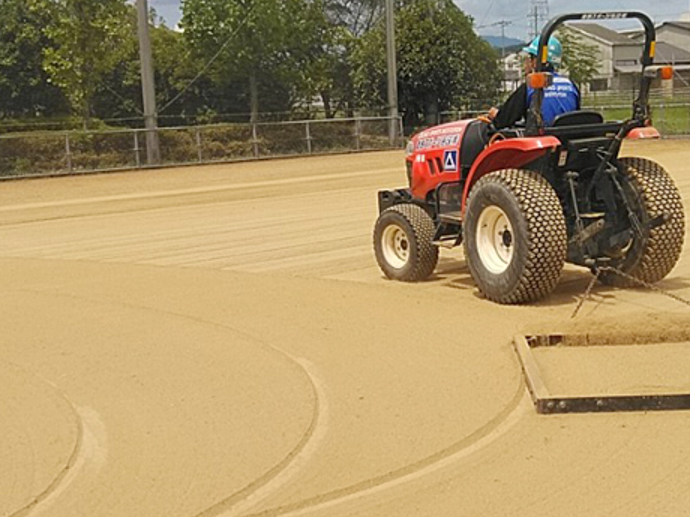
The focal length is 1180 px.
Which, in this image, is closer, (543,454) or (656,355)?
(543,454)

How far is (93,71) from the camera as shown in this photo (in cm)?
3703

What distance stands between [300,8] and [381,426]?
3696cm

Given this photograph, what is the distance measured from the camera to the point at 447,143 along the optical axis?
11.4 metres

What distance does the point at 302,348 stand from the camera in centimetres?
878

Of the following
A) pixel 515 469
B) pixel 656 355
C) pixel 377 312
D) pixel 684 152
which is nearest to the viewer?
pixel 515 469

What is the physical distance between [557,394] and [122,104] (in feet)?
121

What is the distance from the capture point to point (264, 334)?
9.31 metres

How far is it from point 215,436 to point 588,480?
2148 millimetres

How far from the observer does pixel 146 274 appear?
12.9 meters

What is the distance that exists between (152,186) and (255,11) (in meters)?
13.4

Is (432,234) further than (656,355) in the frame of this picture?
Yes

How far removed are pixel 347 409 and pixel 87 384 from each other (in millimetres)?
1912

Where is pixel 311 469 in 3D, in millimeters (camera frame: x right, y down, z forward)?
(-171, 1077, 6023)

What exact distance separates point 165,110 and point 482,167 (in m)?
33.9

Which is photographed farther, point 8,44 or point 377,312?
point 8,44

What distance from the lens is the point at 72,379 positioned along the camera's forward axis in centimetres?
809

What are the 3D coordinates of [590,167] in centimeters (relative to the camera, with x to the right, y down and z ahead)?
(216, -81, 1031)

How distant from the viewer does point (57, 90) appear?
42.2 meters

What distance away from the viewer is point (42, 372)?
834 centimetres

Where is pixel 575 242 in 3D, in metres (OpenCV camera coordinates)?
(1.98, -0.14, 10.05)

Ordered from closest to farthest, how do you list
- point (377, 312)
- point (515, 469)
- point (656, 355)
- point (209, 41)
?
point (515, 469) < point (656, 355) < point (377, 312) < point (209, 41)

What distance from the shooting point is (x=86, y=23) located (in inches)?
1430
